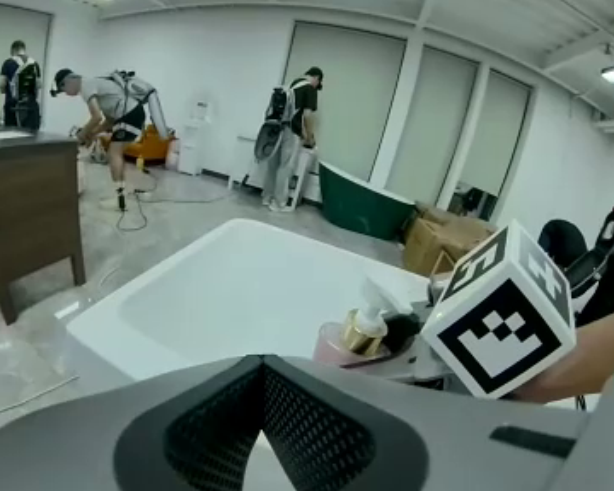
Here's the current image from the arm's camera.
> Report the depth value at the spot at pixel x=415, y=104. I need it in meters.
The spot at pixel x=415, y=104 sits about 3.184 meters away.
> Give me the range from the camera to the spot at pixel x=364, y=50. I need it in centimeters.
299.7 centimeters.
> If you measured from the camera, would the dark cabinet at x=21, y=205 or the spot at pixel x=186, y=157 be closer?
Looks like the dark cabinet at x=21, y=205.
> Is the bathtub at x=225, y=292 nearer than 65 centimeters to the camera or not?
Nope.
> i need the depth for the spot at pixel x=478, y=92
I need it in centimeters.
About 288.8 centimeters from the camera.
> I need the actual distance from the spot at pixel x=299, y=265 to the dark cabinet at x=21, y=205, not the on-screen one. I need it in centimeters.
Approximately 112.8 centimeters.
